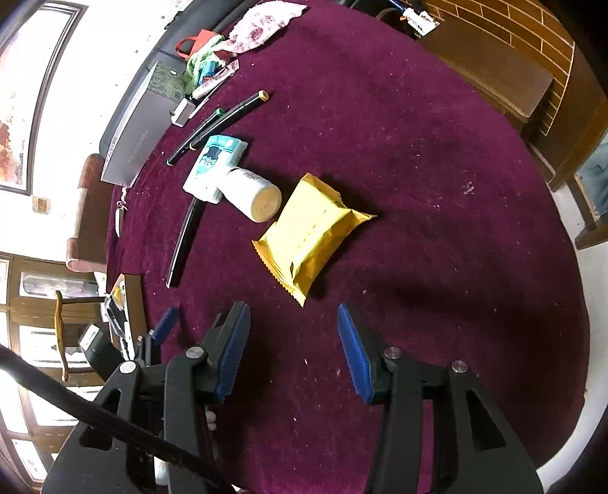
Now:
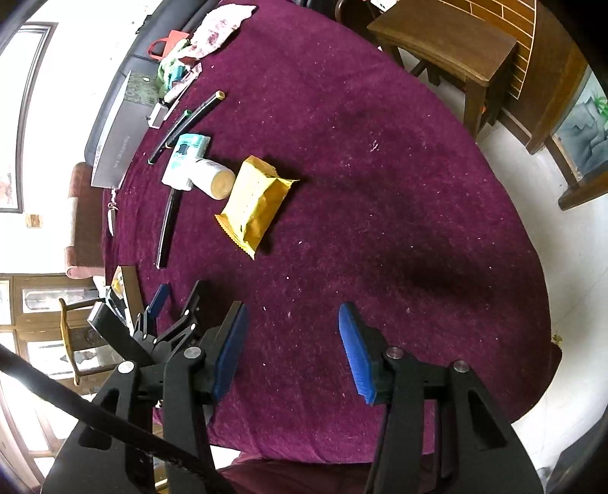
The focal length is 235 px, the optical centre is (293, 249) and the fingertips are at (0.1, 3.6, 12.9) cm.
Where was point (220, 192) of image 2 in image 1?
[261, 213]
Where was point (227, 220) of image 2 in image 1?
[267, 249]
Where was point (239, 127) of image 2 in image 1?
[288, 135]
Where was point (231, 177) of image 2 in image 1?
[277, 196]
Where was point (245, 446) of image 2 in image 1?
[254, 488]
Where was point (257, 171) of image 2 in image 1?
[324, 197]
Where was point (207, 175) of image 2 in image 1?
[246, 190]
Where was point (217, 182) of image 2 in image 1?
[260, 201]
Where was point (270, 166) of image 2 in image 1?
[334, 191]
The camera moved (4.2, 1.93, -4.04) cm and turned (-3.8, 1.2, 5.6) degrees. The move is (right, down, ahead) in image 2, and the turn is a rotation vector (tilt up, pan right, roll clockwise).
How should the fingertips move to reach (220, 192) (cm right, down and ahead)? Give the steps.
Same point in image 1: (261, 213)
Lens distortion: too large to triangulate
Depth ≈ 22.9 cm
Right of the camera ≈ -7.6 cm
Down from the camera ≈ -5.9 cm
From the fingertips = (right, down, depth) - fingertips = (-7.6, -5.9, 22.9) - (0.1, 3.6, 12.9) = (-7.7, -9.5, 10.0) cm
Would closing now pinch that exact spot? no
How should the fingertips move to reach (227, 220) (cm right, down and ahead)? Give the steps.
Same point in image 1: (267, 249)
Lens distortion: too large to triangulate
Depth ≈ 23.2 cm
Right of the camera ≈ -6.8 cm
Down from the camera ≈ -3.0 cm
From the fingertips = (right, down, depth) - fingertips = (-6.8, -3.0, 23.2) - (0.1, 3.6, 12.9) = (-6.9, -6.6, 10.3) cm
Would closing now pinch that exact spot? no
